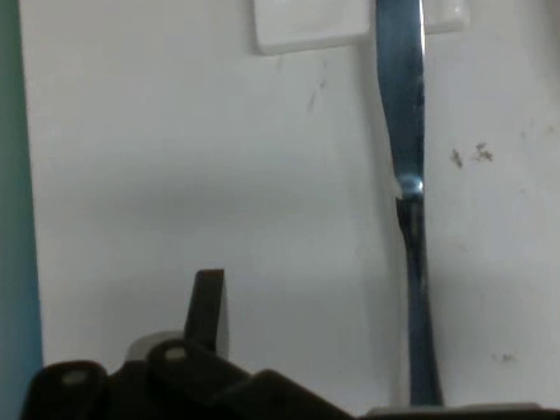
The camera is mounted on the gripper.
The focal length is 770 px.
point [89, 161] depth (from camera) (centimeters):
30.9
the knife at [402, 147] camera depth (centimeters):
27.5
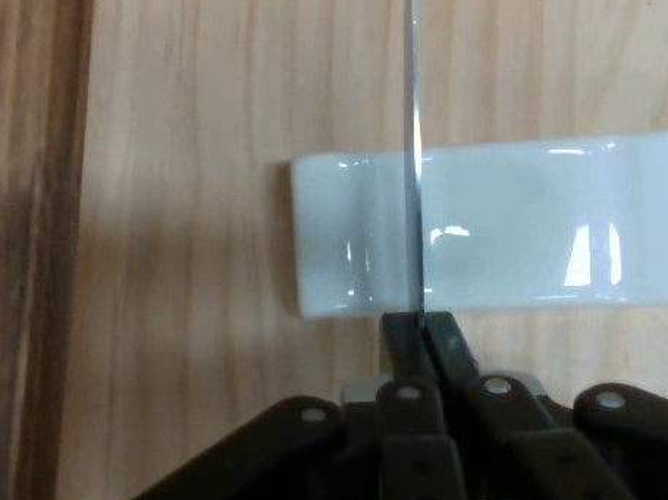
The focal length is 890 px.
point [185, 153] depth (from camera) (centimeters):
24.9
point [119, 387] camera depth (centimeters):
24.2
